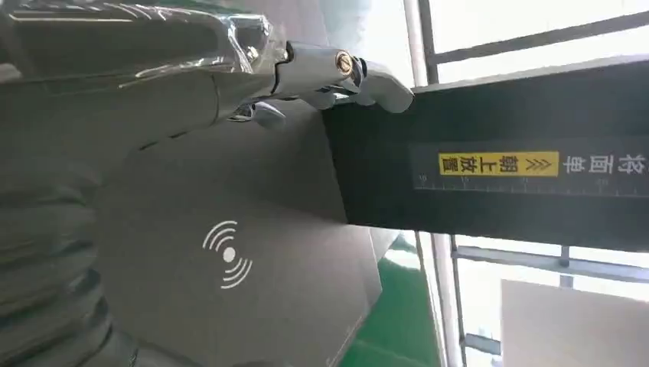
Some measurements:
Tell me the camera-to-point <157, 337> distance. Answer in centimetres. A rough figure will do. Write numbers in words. seventeen centimetres
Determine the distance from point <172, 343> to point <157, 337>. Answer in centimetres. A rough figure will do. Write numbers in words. one centimetre
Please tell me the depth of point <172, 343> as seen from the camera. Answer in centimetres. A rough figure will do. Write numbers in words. eighteen centimetres
